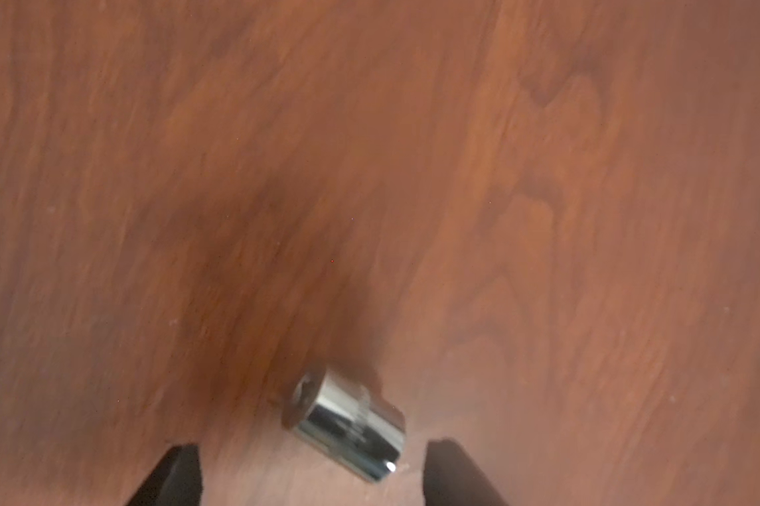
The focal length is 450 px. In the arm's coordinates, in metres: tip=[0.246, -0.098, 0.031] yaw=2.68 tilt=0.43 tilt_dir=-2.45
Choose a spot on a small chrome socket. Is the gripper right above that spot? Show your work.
Small chrome socket: at (348, 424)
Where the gripper would land: (315, 444)
Gap right in the image: about 0.008 m
Gap up in the image: about 0.004 m
Image right, in the arm's axes = (cos(yaw), sin(yaw)) = (cos(2.68), sin(2.68)) = (-0.895, 0.445)
Image up, in the arm's axes = (-sin(yaw), cos(yaw)) = (-0.445, -0.895)
Move = gap right * image right + gap up * image up = 0.008 * (-0.895, 0.445) + 0.004 * (-0.445, -0.895) = (-0.009, 0.000) m
Goal = tip + move = (0.246, -0.098) + (-0.009, 0.000) = (0.237, -0.098) m
Distance to move = sqrt((-0.009)^2 + 0.000^2) = 0.009 m
Lined up (within 0.02 m)? 0.009 < 0.02, so yes
